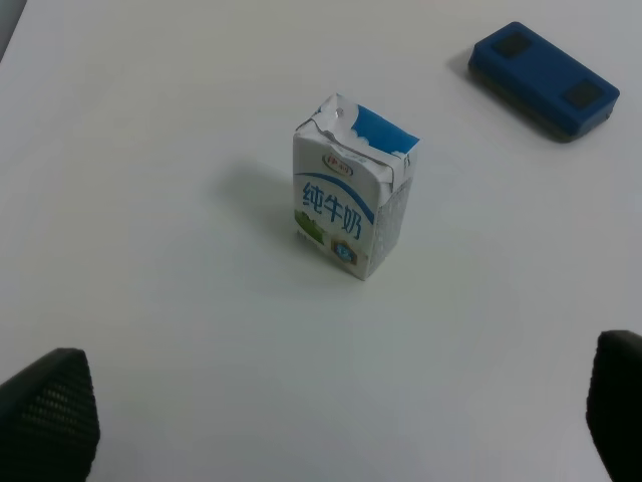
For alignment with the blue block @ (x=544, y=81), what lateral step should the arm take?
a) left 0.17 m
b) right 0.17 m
b
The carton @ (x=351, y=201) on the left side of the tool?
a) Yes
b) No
b
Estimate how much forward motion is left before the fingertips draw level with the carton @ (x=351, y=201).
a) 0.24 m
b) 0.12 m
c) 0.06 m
a
